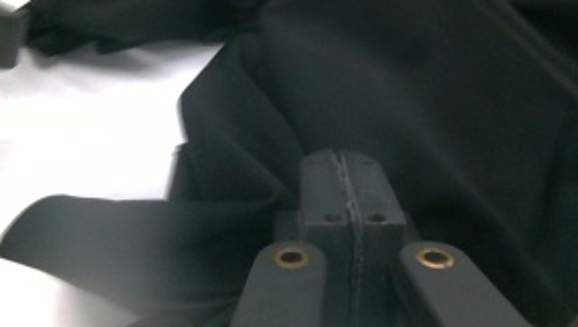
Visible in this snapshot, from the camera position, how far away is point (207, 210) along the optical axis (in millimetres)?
115

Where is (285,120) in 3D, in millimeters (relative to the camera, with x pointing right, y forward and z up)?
(-1, 134, 13)

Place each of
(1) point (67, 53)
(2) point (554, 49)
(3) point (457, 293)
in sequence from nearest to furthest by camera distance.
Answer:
(3) point (457, 293) → (2) point (554, 49) → (1) point (67, 53)

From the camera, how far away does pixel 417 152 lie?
11.5cm

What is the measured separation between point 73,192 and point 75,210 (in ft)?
0.17

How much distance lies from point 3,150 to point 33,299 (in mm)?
70

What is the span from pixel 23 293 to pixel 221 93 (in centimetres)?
9.2

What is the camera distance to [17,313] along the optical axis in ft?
0.46

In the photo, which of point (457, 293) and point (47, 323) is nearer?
point (457, 293)

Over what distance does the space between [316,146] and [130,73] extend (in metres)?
0.11

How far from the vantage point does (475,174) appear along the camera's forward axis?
11.9cm

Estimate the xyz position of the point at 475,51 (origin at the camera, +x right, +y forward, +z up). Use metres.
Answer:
(0.060, 0.139, 0.036)

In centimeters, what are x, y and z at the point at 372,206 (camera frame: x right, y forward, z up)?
(1.6, 8.2, -0.8)

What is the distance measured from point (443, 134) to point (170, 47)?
134 mm

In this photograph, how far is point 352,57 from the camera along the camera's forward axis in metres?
0.14

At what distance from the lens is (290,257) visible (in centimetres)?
7.2

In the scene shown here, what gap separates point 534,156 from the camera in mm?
122

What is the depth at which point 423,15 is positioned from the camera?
0.483ft

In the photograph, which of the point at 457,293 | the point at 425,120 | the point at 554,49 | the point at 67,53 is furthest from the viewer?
the point at 67,53

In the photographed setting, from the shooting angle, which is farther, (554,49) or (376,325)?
(554,49)

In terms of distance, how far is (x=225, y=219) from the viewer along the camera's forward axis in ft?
0.37
